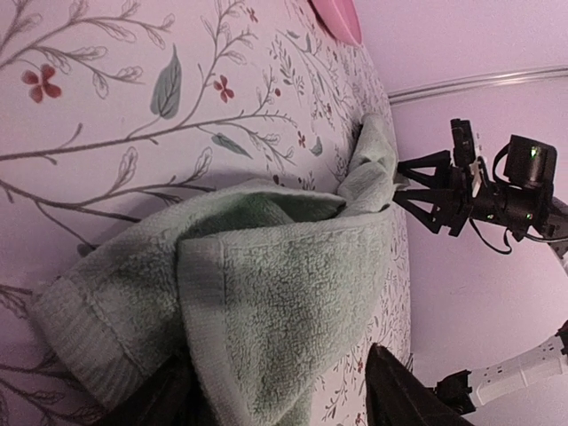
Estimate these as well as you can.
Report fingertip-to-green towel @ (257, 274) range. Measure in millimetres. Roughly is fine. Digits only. 32
